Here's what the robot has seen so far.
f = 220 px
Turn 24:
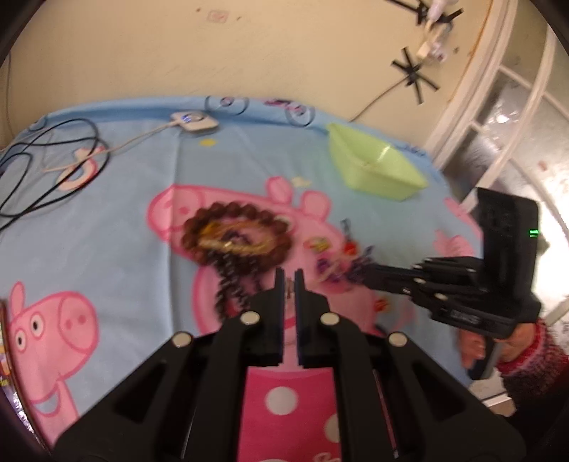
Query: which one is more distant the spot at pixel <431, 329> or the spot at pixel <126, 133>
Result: spot at pixel <126, 133>
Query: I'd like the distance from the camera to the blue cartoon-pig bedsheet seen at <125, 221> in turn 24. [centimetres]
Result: 17.5
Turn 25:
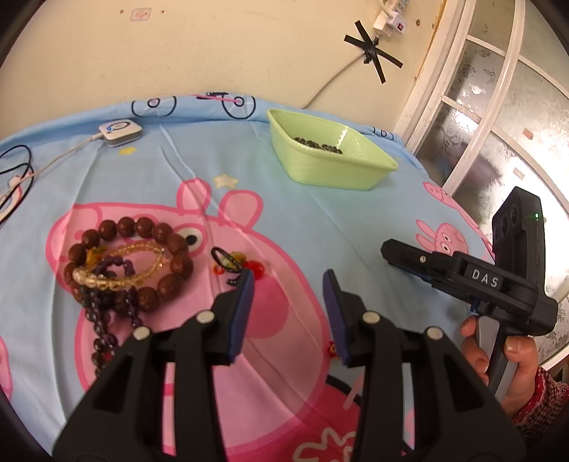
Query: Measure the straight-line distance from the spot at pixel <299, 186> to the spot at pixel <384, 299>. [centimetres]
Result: 16.2
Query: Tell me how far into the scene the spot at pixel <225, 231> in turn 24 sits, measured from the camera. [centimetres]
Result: 19.5
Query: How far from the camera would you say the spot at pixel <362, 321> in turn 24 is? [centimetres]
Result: 18.5
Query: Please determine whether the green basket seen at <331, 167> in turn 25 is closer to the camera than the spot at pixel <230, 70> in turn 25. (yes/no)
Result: Yes.
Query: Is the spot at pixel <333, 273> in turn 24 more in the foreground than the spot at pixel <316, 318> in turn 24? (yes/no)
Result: No.
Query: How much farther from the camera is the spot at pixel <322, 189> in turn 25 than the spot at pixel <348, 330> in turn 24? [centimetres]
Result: 20.3
